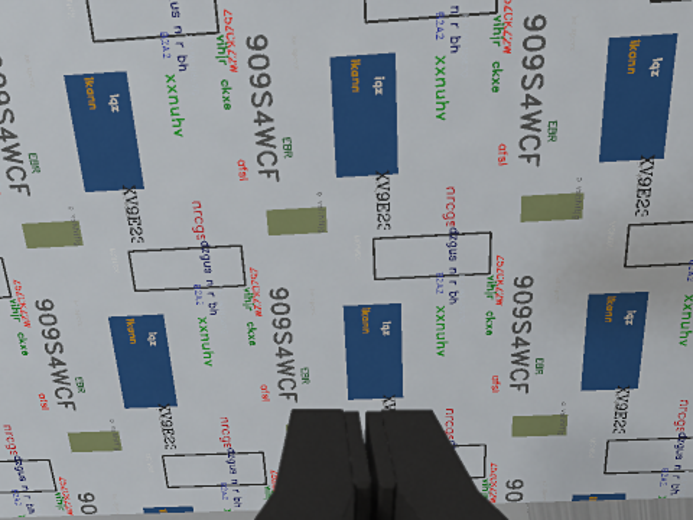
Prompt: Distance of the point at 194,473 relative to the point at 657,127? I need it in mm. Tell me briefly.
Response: roughly 149 millimetres

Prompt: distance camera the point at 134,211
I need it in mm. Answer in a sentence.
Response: It's about 169 millimetres away.

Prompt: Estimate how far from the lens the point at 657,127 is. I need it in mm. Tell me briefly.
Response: About 164 millimetres.

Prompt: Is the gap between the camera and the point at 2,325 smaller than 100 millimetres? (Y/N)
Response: N.

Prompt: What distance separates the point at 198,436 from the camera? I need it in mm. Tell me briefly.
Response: 192 millimetres.

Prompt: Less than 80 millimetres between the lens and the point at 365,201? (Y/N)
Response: N.

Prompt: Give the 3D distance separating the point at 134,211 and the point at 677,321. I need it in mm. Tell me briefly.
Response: About 138 millimetres, straight-line.

